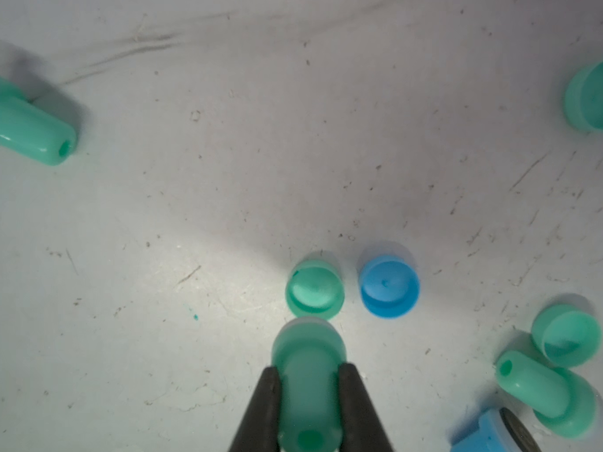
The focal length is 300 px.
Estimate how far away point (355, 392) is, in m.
0.079
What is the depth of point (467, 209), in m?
0.132
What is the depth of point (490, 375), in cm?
14.8
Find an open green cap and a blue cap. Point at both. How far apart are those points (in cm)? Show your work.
Open green cap: at (314, 290), depth ≈ 13.7 cm
Blue cap: at (389, 286), depth ≈ 13.7 cm
Gap across the image ≈ 3.5 cm
Depth gap = 13.7 - 13.7 = 0.0 cm
Total distance = √(gap across the image² + depth gap²) = √(3.5² + 0.0²) = 3.5 cm
